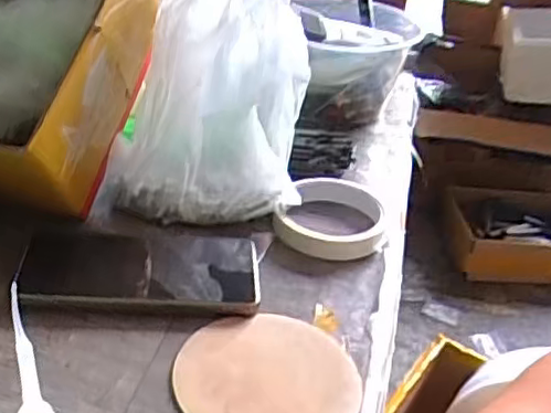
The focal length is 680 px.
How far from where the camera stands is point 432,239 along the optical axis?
1667 mm

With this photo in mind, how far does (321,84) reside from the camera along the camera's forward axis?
65.9 cm

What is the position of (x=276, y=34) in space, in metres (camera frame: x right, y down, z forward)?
(0.001, -0.142, 0.564)

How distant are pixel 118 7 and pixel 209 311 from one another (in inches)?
8.77

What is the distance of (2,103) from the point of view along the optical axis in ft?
1.522

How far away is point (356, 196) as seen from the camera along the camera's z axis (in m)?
0.563

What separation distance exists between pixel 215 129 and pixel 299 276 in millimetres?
140

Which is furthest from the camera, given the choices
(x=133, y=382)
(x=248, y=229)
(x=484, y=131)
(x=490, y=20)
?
(x=490, y=20)

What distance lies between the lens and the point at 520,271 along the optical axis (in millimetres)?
1647

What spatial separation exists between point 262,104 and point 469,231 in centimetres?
119.1

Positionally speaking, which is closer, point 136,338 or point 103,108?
point 136,338

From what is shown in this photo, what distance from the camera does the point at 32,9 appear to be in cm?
48.2

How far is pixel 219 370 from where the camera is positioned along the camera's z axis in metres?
0.404

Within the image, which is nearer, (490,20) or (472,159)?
(472,159)

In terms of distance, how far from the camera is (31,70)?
1.545 feet

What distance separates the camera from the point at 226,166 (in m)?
0.532

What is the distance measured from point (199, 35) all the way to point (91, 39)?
3.68 inches

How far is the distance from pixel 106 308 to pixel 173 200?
12.0 cm

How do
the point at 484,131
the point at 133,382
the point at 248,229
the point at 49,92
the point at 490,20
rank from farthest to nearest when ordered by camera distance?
the point at 490,20 → the point at 484,131 → the point at 248,229 → the point at 49,92 → the point at 133,382

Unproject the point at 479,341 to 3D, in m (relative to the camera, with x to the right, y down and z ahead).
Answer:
(0.436, 0.291, 1.530)

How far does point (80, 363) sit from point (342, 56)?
1.244ft

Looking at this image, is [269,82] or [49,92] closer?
[49,92]

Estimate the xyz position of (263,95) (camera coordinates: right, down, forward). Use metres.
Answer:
(-0.011, -0.093, 0.575)
